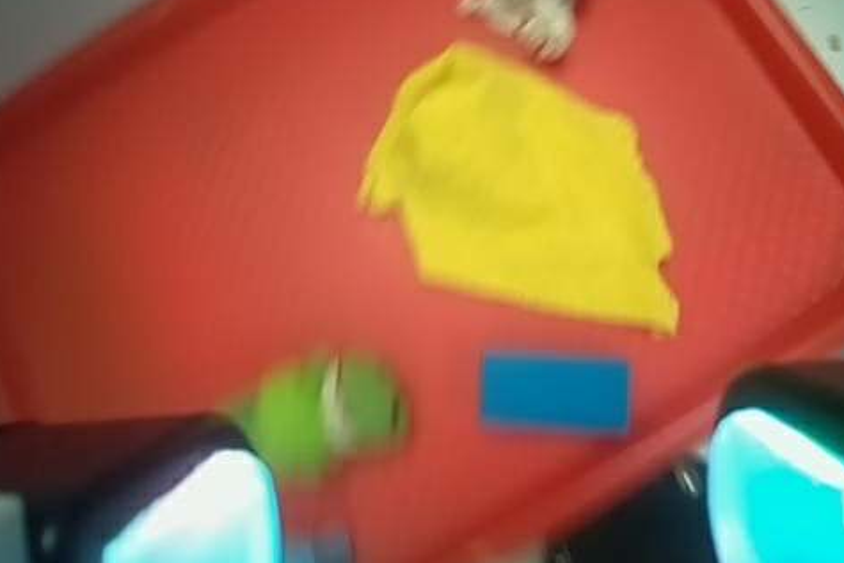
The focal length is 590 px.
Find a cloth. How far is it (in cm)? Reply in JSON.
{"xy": [519, 192], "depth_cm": 28.1}
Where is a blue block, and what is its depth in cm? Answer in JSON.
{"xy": [557, 391], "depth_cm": 26.4}
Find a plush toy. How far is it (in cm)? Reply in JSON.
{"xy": [322, 412], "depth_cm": 25.6}
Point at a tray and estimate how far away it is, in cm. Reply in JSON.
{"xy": [157, 192], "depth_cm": 29.9}
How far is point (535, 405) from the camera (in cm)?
26.4
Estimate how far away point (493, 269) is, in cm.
28.2
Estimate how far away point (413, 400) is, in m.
0.275
